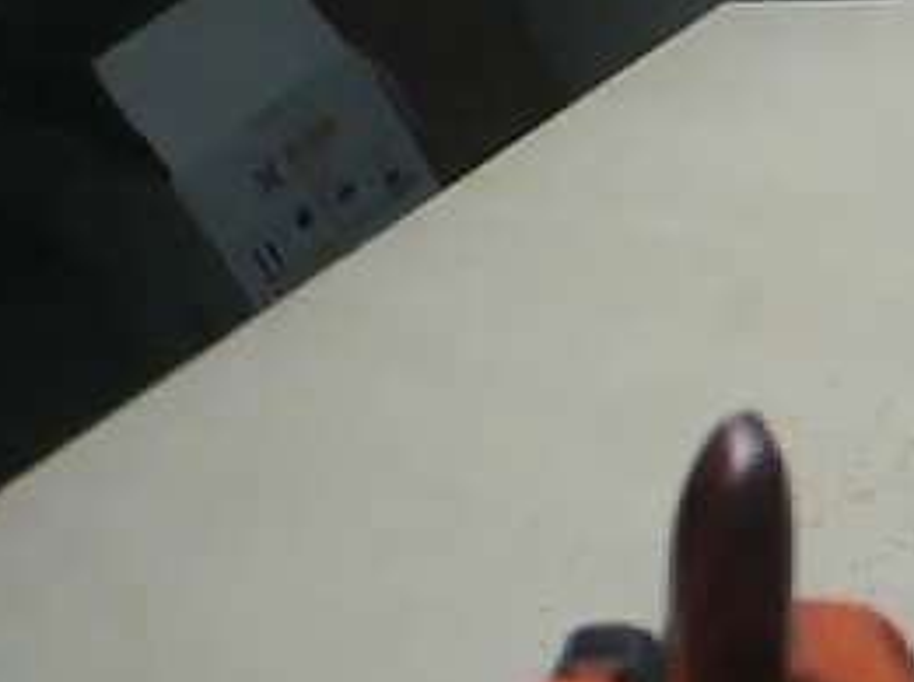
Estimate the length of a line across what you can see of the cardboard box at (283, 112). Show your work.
Actual size ~ 20.5 cm
Edges: (175, 186), (367, 57)
Size in the image = sqrt((367 - 175)**2 + (186 - 57)**2) = 231 px
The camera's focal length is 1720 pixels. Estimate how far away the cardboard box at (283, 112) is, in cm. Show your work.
Distance = focal length * actual size / size in the image = 1720 * 20.5 / 231 = 152.6 cm
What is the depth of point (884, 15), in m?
0.762
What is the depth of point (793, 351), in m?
0.521
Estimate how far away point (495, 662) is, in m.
0.438
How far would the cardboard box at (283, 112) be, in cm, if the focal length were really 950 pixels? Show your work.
Distance = focal length * actual size / size in the image = 950 * 20.5 / 231 = 84.3 cm
